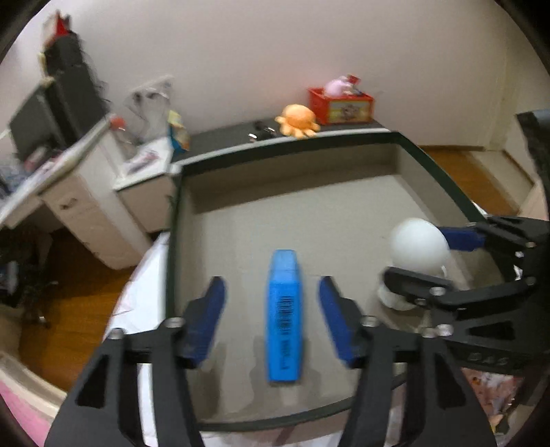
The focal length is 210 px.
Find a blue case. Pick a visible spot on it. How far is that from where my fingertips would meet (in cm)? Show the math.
Where the fingertips would meet: pixel (269, 281), depth: about 13.1 cm
Blue case: pixel (283, 316), depth: about 13.9 cm
Forward = object depth - fingertip depth = 13.9 - 13.1 = 0.8 cm
Right of the fingertips: about 1.0 cm
Down from the fingertips: about 2.8 cm
Total distance = sqrt(forward^2 + right^2 + down^2) = sqrt(0.8^2 + 1.0^2 + 2.8^2) = 3.1 cm
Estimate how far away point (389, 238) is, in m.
0.19
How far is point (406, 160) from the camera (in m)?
0.22
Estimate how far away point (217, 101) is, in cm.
98.3
